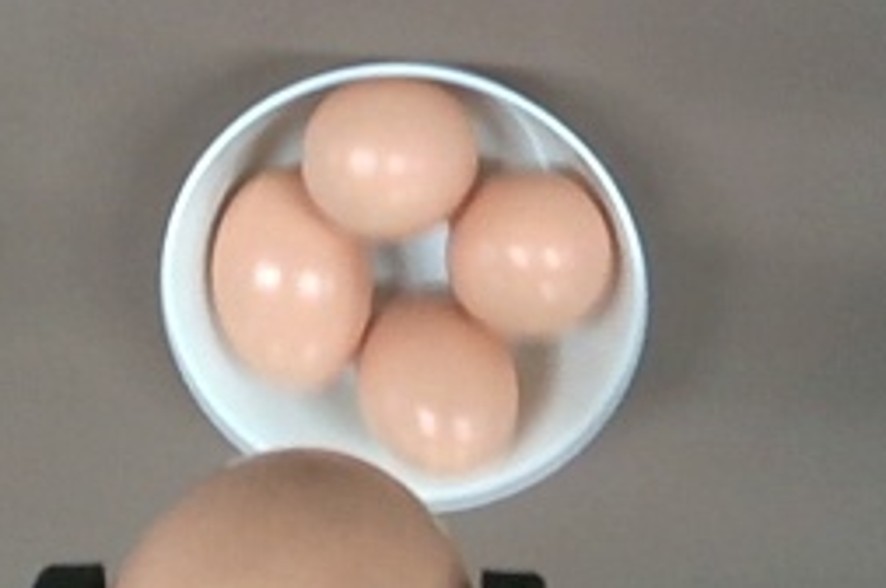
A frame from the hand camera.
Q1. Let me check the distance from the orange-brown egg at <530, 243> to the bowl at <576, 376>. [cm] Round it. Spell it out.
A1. four centimetres

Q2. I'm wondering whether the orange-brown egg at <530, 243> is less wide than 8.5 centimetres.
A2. yes

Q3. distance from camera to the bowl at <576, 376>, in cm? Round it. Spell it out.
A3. thirty-five centimetres

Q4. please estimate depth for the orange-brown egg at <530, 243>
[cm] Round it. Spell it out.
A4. thirty-three centimetres

